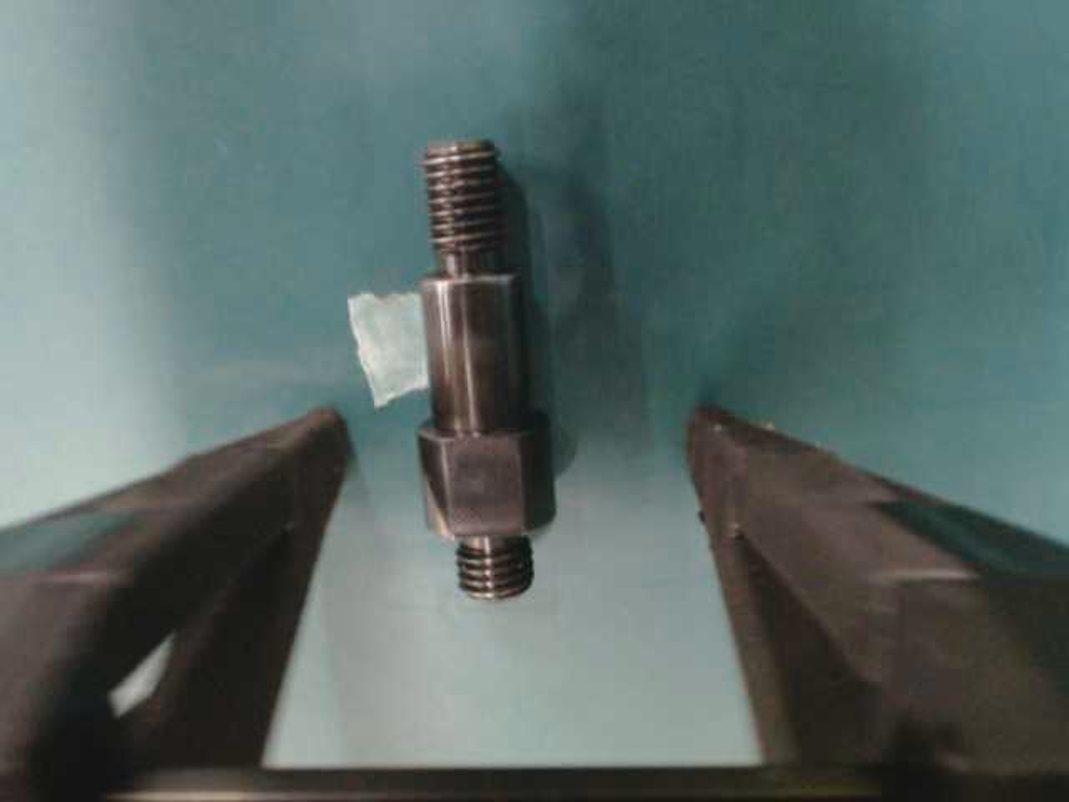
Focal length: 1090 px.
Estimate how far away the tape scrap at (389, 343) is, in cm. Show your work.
Actual span ≈ 1.5 cm
Edges: (383, 295), (396, 398)
Apparent span = √((396 − 383)² + (398 − 295)²) = 104 px
Depth = focal length × actual span / apparent span = 1090 × 1.5 / 104 = 15.7 cm
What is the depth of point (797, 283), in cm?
15.5
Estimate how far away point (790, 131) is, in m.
0.15
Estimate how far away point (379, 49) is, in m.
0.14
